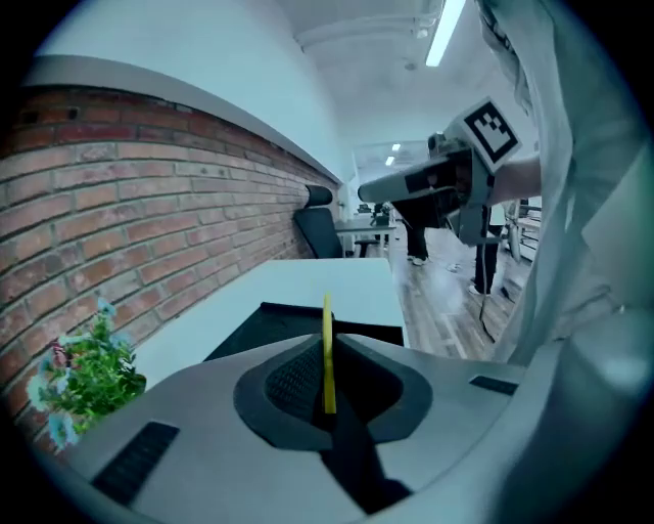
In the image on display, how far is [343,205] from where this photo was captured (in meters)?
2.237

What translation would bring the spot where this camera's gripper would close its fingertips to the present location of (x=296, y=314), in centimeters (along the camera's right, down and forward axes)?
(-6.2, 3.6, 13.4)

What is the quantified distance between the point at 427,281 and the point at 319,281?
5.558ft

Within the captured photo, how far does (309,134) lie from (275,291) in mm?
1320

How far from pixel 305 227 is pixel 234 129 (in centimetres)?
77.0

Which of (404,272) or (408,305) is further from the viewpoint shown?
(404,272)

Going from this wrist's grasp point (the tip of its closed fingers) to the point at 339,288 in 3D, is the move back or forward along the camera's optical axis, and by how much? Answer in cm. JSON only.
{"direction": "forward", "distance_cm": 35.7}

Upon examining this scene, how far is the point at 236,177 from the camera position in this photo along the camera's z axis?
0.604m

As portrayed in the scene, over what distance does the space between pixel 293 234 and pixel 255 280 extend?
62.8 cm

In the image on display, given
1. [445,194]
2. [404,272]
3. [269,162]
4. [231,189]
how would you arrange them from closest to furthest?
[445,194] < [231,189] < [269,162] < [404,272]

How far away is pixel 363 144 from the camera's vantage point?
267.3 centimetres

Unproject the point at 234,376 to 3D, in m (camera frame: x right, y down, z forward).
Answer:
(-0.041, 0.050, 0.051)

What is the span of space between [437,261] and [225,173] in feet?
9.026

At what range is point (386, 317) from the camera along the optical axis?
31.8cm

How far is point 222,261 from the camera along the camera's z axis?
0.544 metres

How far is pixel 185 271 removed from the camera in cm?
39.5

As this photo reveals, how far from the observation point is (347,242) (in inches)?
109.26

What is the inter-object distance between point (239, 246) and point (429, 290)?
179.8cm

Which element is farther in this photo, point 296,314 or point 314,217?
point 314,217

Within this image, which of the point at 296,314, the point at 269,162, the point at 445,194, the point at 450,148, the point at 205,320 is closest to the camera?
the point at 450,148

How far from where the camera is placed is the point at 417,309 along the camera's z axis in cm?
127.4

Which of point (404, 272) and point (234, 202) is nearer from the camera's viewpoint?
point (234, 202)

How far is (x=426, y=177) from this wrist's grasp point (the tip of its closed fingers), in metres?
0.173

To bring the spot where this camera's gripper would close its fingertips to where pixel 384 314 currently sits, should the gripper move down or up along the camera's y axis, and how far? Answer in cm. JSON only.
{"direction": "down", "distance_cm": 6.9}

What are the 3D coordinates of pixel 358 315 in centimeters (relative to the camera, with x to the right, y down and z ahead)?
(6.5, 12.6, 33.8)

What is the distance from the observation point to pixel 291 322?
228 mm

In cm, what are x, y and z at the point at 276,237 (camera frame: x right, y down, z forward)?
(-32.9, -14.0, 91.8)
